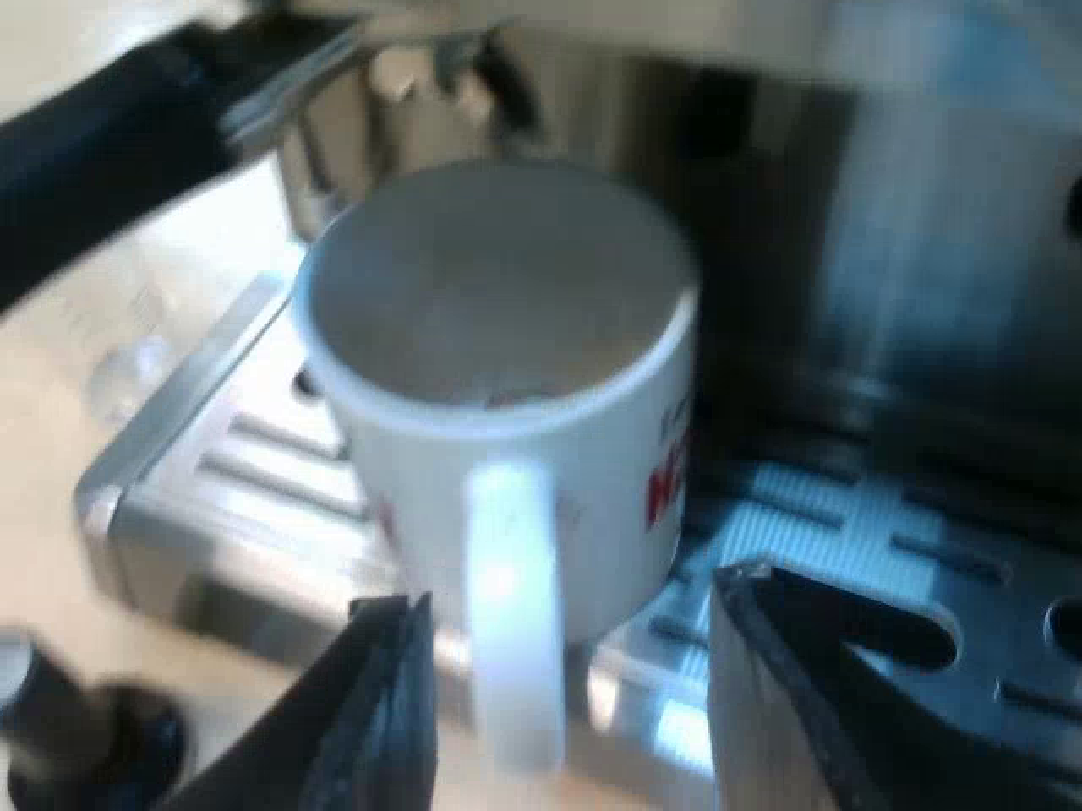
measured depth of the handle seen at (513,549): 7.1 in
real length of the mug: 4.5 in
the handle seen at (513,549) ↔ the mug seen at (494,311) distance: 2.5 in
required jaw opening for the handle seen at (513,549): 0.7 in
